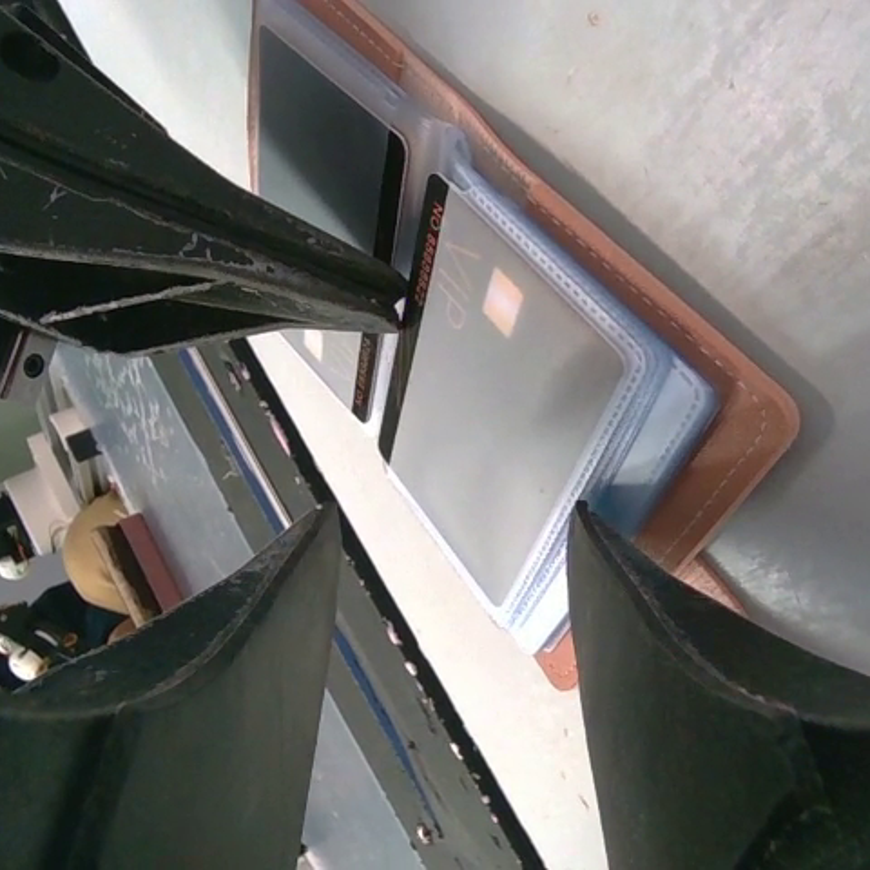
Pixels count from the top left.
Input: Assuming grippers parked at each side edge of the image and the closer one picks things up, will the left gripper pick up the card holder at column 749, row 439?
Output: no
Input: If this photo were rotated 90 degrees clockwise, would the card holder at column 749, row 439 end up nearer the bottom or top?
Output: bottom
